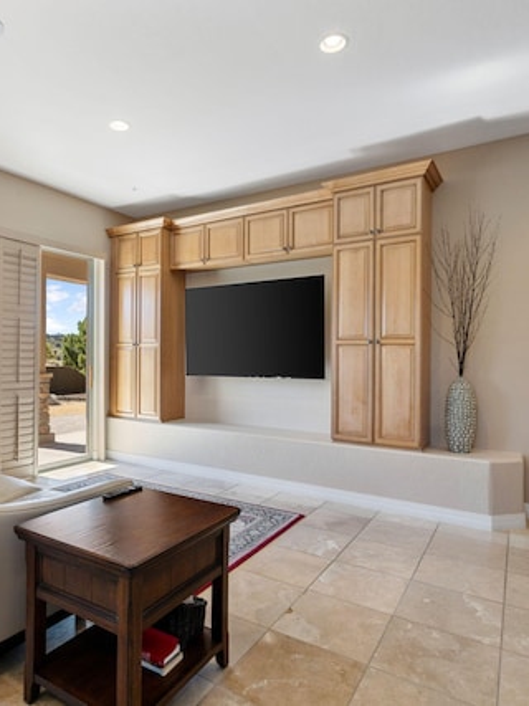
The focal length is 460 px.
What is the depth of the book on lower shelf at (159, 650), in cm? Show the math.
Opposite edges: (159, 629), (159, 668)
Real size across the view ≈ 13.7 cm
Size in the image = 668 - 629 = 39 px
Depth = focal length × real size / size in the image = 460 × 13.7 / 39 = 161.6 cm
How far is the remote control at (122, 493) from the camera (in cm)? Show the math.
Opposite edges: (102, 499), (142, 486)
Real size across the view ≈ 18.4 cm
Size in the image = √((142 - 102)² + (499 - 486)²) = 42 px
Depth = focal length × real size / size in the image = 460 × 18.4 / 42 = 201.5 cm
